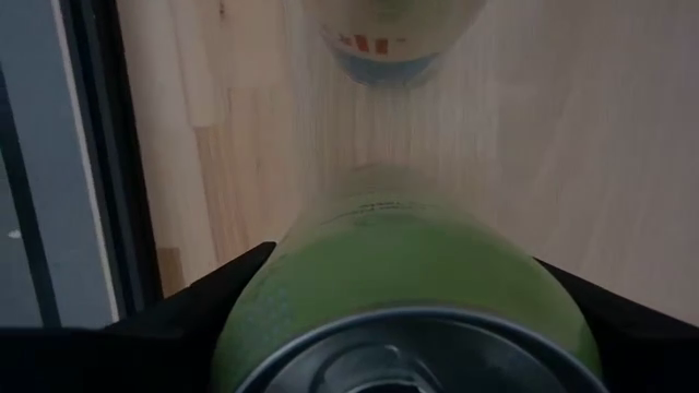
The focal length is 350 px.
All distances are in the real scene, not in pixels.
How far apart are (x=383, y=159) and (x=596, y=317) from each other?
111 mm

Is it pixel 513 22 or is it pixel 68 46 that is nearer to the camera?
pixel 513 22

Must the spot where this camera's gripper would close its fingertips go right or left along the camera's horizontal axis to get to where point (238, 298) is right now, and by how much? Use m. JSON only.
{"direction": "left", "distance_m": 0.032}

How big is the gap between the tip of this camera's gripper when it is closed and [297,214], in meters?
0.111

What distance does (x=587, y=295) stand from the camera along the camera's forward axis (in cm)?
7.1

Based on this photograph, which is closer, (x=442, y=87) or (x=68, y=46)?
(x=442, y=87)

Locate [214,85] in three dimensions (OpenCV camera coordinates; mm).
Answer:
(-80, -66, 205)

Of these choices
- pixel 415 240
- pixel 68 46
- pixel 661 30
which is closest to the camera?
pixel 415 240

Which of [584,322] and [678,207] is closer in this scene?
[584,322]

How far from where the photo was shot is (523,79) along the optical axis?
5.75 inches

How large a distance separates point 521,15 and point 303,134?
0.121 metres

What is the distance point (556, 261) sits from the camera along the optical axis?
158 mm

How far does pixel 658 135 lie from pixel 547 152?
1.74 inches

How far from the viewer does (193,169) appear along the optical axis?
0.215 metres

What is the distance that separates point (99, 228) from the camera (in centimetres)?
21.3

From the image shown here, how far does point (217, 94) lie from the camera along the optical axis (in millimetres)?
206

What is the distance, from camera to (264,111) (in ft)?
0.669

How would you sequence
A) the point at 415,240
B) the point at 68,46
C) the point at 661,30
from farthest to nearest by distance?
1. the point at 68,46
2. the point at 661,30
3. the point at 415,240

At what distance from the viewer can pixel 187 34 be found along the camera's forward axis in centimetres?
20.1

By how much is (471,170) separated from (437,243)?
103mm

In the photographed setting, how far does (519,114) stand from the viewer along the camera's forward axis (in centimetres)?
14.9

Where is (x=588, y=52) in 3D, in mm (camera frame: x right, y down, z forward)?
(96, -60, 142)

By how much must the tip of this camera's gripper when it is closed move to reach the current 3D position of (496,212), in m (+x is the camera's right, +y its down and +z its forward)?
(0.054, -0.014, 0.048)

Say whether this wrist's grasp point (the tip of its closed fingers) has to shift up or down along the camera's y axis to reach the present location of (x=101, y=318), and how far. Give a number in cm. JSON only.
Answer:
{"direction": "down", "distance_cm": 5.9}

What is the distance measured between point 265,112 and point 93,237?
137 millimetres

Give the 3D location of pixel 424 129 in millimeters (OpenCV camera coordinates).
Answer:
(32, -31, 156)

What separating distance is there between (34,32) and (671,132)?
0.330 m
